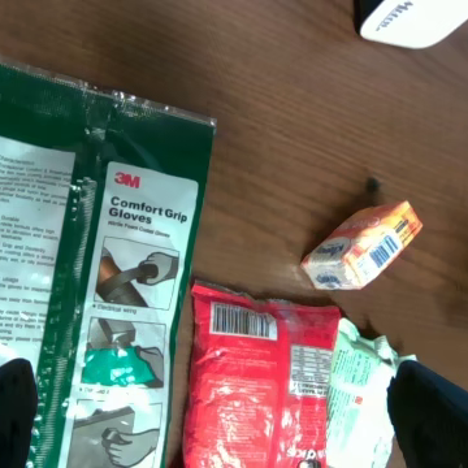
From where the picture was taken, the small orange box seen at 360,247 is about 27.6 centimetres away.
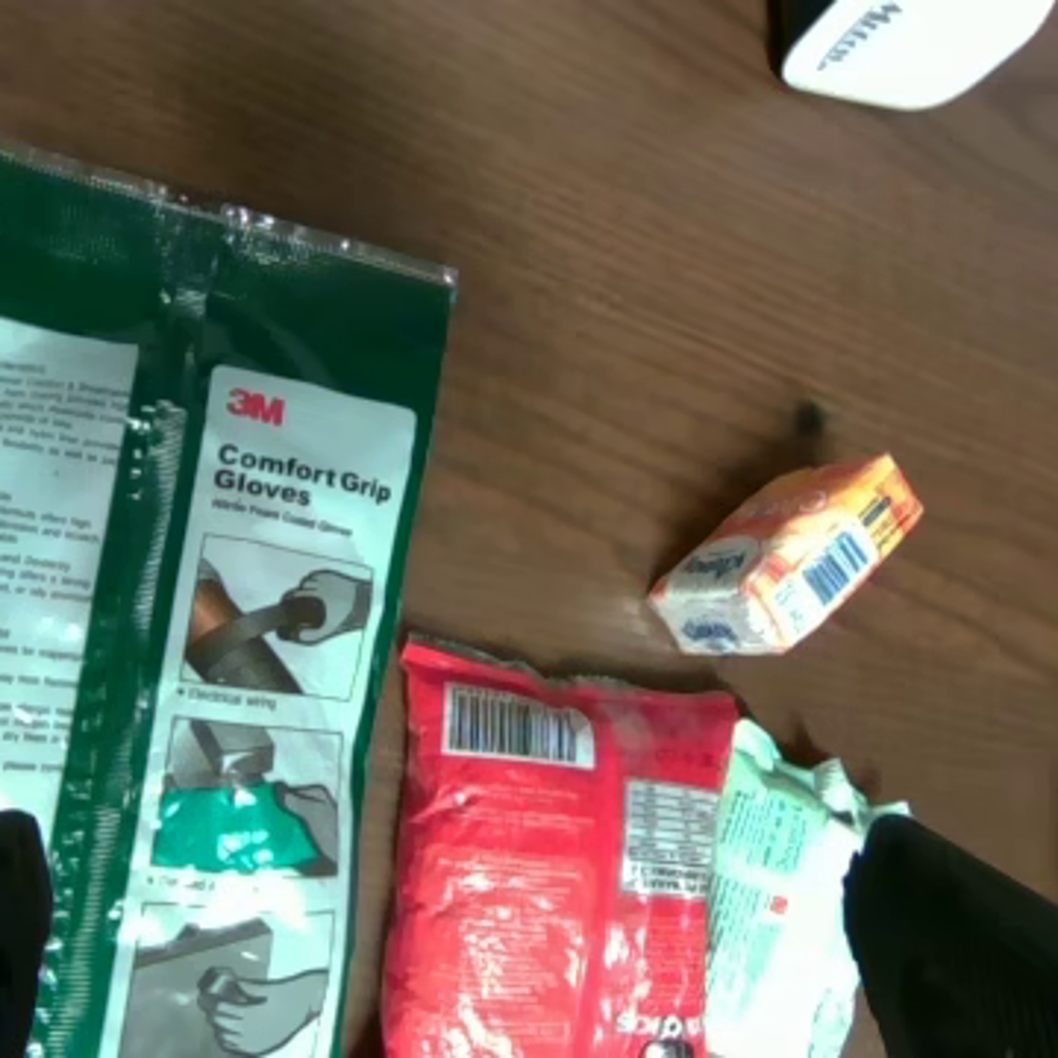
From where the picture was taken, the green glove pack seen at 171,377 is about 25.5 centimetres away.
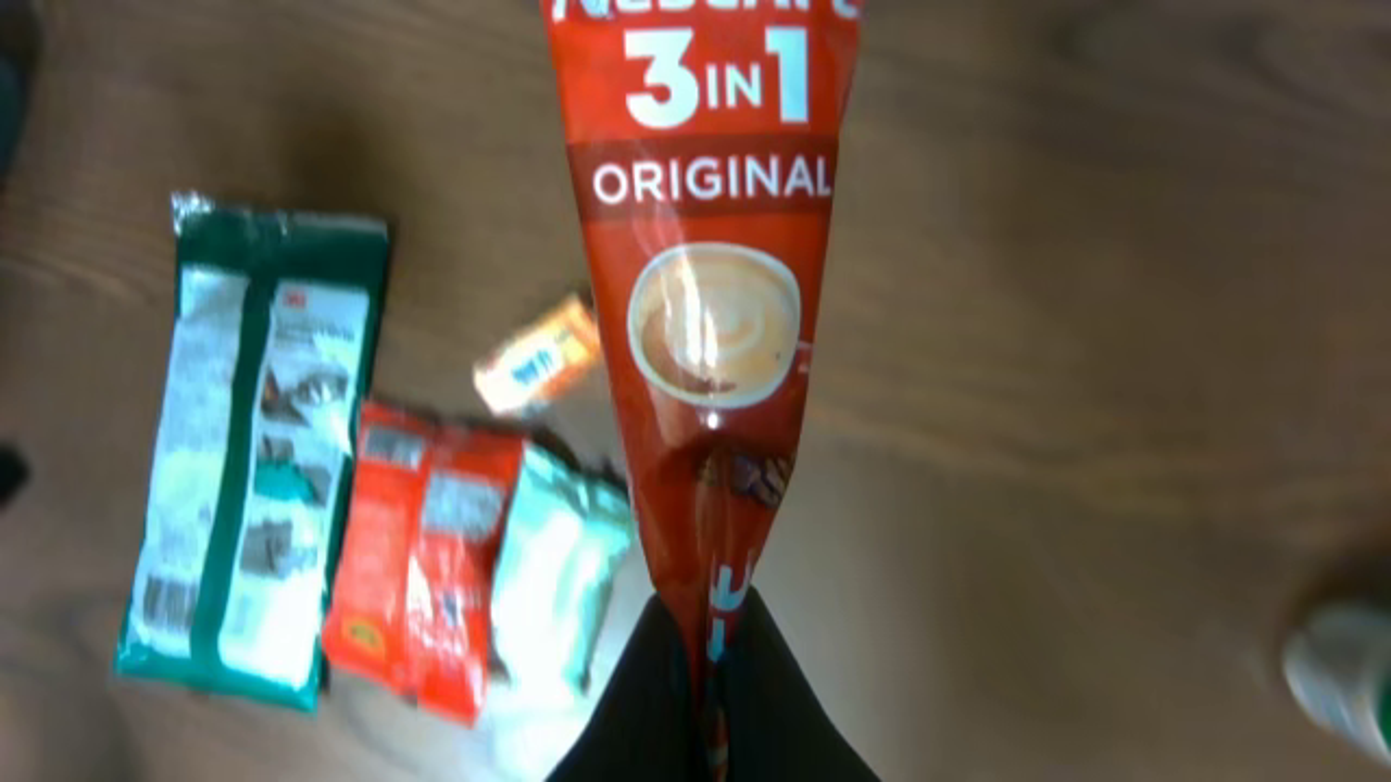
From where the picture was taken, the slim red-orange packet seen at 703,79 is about 7.1 centimetres away.
